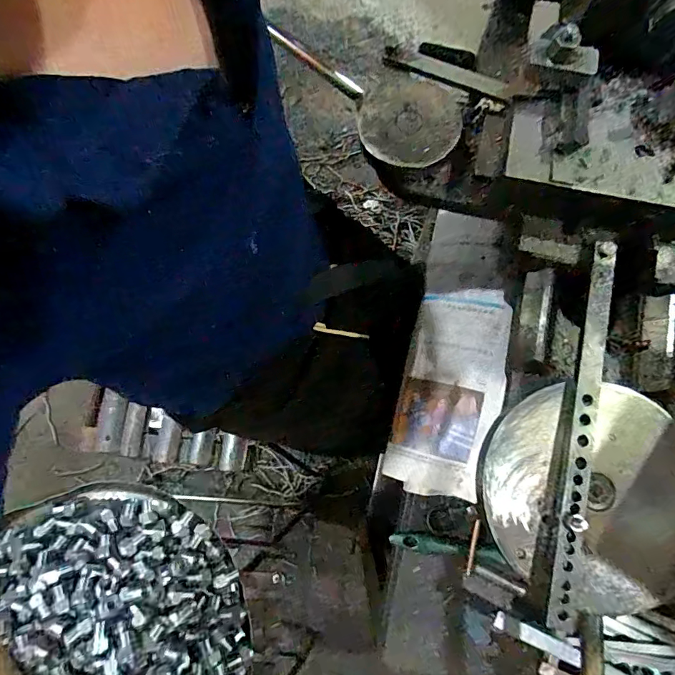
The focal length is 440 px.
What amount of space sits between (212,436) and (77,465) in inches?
7.33

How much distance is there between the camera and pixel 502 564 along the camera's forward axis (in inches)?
19.04

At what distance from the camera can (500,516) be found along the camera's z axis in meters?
0.38

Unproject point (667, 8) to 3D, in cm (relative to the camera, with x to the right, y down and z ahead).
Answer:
(29.0, -28.9, 39.1)

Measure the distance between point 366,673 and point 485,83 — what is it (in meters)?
1.40

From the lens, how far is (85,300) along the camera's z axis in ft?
1.46

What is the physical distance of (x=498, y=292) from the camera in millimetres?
526

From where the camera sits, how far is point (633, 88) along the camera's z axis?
15.68 inches

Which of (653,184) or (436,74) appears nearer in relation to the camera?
(653,184)

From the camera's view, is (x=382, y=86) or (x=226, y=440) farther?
(x=226, y=440)

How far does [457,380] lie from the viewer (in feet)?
1.67

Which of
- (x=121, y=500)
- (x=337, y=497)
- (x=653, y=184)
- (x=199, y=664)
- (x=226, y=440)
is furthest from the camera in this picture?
(x=337, y=497)

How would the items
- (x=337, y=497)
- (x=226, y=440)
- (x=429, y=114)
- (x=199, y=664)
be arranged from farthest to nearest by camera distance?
(x=337, y=497), (x=226, y=440), (x=199, y=664), (x=429, y=114)

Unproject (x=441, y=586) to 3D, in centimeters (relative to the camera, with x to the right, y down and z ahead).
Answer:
(11.7, 27.9, 49.9)

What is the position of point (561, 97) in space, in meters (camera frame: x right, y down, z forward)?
(0.196, -0.210, 0.389)

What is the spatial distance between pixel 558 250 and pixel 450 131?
156 mm

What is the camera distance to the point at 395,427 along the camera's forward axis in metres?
0.54

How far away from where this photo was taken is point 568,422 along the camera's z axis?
1.262 ft

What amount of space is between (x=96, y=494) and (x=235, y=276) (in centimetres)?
33.7

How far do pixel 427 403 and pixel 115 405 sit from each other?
18.05 inches

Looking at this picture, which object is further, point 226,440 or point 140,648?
point 226,440

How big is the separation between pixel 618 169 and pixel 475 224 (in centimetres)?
18.5

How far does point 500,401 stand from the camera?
1.643ft
